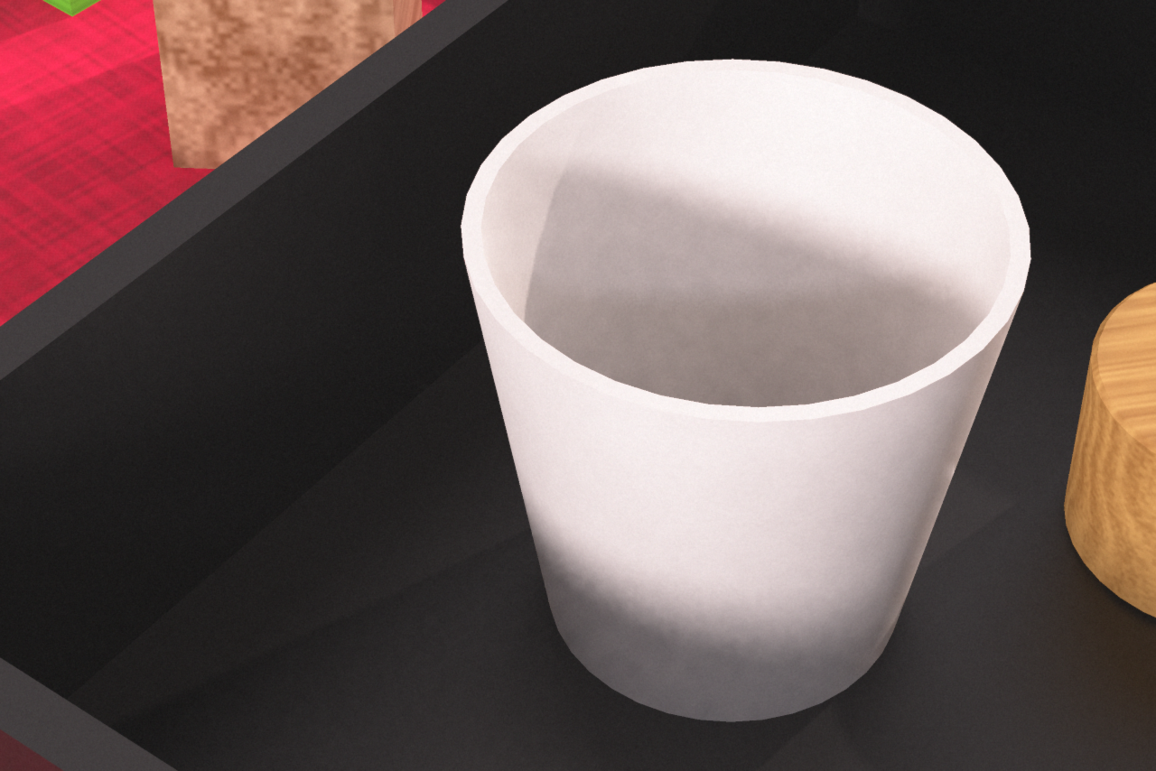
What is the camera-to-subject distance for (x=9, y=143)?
552 mm

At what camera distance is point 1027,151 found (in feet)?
1.793

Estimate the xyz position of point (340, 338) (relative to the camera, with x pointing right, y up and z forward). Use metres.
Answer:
(-0.041, 0.008, 0.461)

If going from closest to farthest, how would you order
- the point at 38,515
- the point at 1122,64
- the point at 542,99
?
the point at 38,515 → the point at 542,99 → the point at 1122,64

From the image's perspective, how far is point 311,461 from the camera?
0.470 metres

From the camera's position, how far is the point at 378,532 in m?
0.466

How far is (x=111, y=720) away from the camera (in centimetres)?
43.4

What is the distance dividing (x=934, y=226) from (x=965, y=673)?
7.5cm

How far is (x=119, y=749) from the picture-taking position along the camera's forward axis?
337 mm

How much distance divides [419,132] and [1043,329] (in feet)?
0.429

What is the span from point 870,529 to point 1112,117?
0.185 metres

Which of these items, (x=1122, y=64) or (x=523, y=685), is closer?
(x=523, y=685)

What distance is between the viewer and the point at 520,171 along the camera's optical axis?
1.375 ft

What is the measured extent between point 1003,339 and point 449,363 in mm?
133

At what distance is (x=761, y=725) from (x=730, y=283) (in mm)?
76

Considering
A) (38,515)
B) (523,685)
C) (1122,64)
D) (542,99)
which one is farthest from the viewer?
(1122,64)

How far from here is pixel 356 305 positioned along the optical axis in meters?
0.461

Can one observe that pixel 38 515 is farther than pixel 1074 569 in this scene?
No

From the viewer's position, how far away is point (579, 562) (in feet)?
1.367

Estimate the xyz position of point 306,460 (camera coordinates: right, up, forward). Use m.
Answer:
(-0.048, -0.013, 0.469)

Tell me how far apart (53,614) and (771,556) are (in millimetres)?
116

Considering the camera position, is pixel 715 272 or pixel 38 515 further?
pixel 715 272

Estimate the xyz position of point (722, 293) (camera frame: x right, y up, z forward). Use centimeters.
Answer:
(2.5, 1.6, 45.5)
